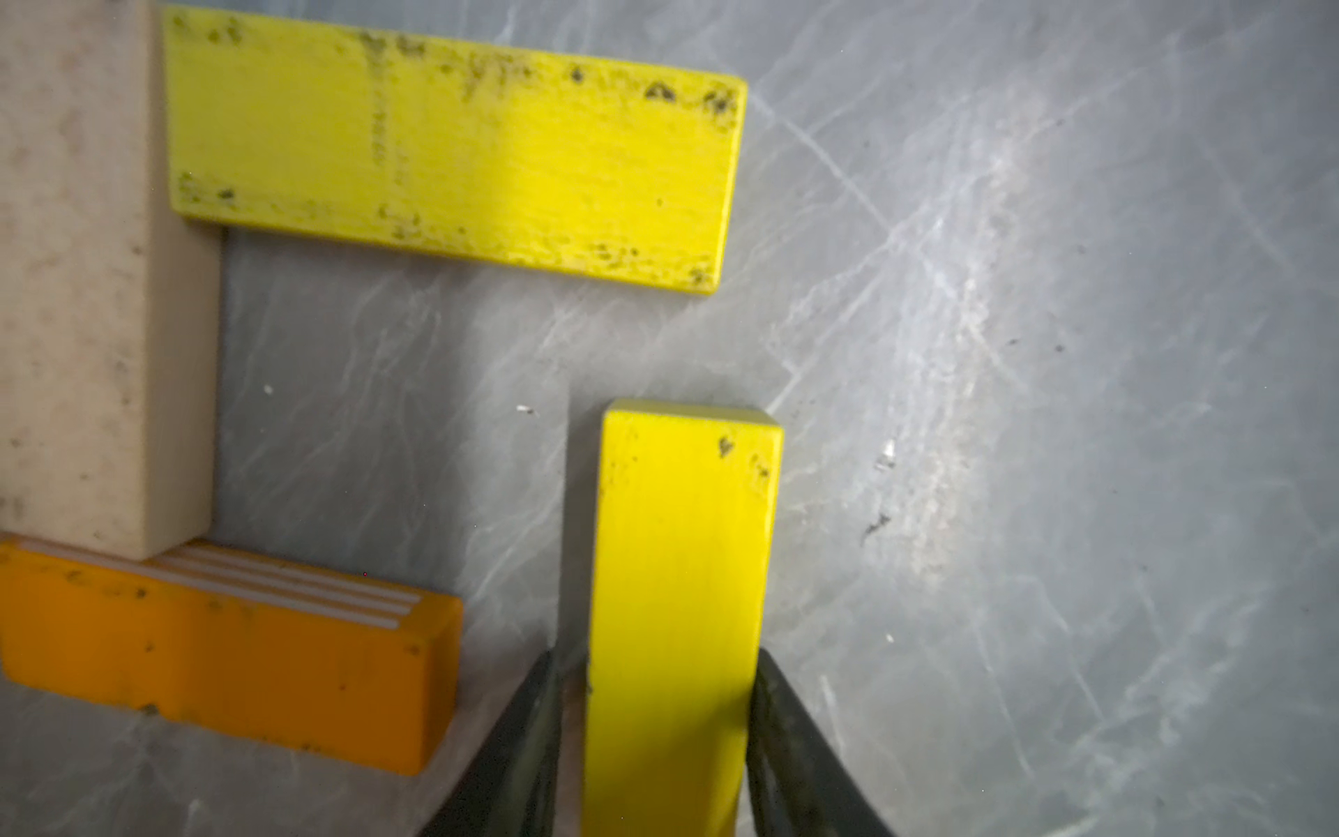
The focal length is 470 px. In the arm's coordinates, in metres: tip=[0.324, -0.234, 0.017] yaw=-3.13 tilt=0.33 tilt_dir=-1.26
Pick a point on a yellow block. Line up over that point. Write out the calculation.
Yellow block: at (682, 579)
Going straight down, the gripper lands at: (655, 677)
Gap right in the image ≈ 0.005 m
Gap up in the image ≈ 0.026 m
Image right, in the arm's axes = (cos(yaw), sin(yaw)) = (cos(-3.13), sin(-3.13)) = (-1.000, -0.012)
Image up, in the arm's axes = (-sin(yaw), cos(yaw)) = (0.012, -1.000)
Move = gap right × image right + gap up × image up = 0.005 × (-1.000, -0.012) + 0.026 × (0.012, -1.000) = (-0.005, -0.026) m
Goal = tip + move = (0.324, -0.234) + (-0.005, -0.026) = (0.319, -0.260) m
Distance to move = √((-0.005)² + (-0.026)²) = 0.026 m
Lined up before the move (within 0.02 m)? 0.026 ≥ 0.02, so no
